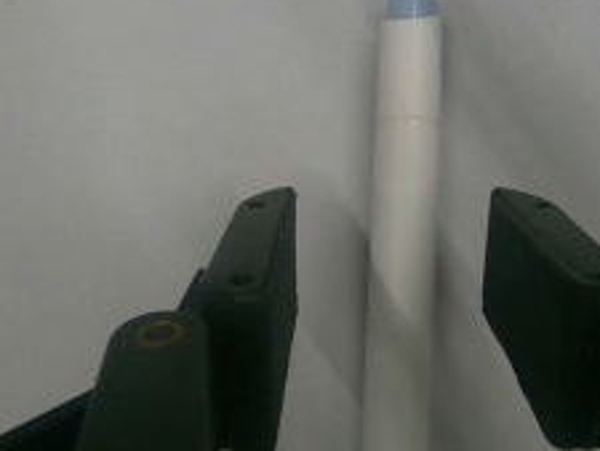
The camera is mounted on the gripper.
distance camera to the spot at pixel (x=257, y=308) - 7 centimeters
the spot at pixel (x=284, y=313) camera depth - 8 centimeters
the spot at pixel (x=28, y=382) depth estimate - 12 centimeters
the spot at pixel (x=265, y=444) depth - 7 centimeters
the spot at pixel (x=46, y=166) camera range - 13 centimeters
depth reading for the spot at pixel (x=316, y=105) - 13 centimeters
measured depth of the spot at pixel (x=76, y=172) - 13 centimeters
